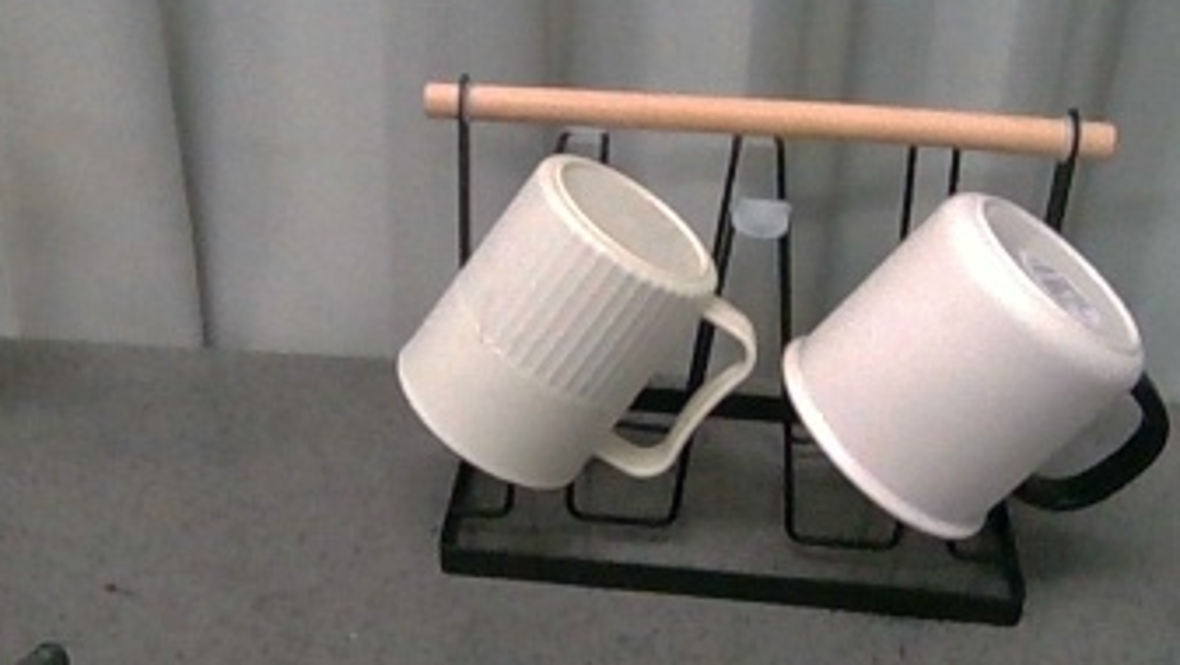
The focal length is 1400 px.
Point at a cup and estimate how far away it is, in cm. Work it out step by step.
Pixel: (590, 285)
Opposite edges: (490, 474), (679, 222)
Apparent size = sqrt((679 - 490)**2 + (474 - 222)**2) = 315 px
Physical size ~ 11.2 cm
Distance from the camera = focal length * physical size / apparent size = 1400 * 11.2 / 315 = 49.8 cm
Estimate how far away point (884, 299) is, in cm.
47.0
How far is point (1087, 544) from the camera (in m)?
0.567
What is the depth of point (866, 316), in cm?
47.4
